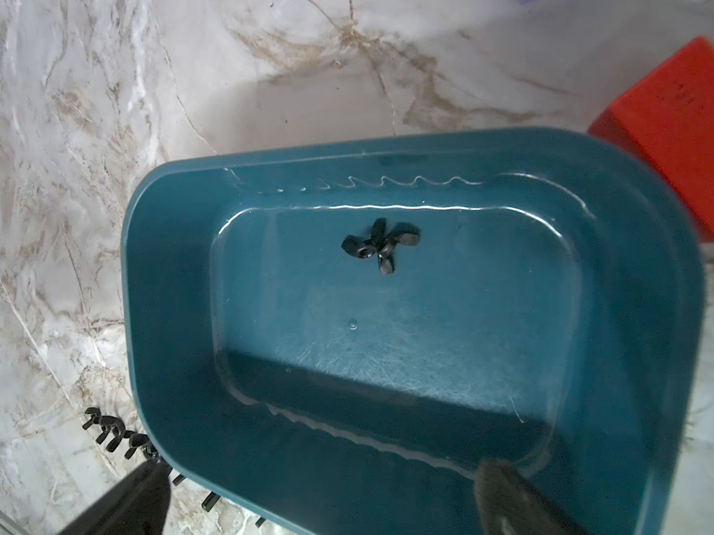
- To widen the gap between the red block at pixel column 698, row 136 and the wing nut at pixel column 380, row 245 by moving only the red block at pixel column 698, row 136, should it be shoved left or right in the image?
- Right.
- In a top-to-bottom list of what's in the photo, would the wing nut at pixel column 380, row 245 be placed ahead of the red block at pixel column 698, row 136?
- No.
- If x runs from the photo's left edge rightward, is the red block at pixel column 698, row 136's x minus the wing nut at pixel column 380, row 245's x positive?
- Yes.
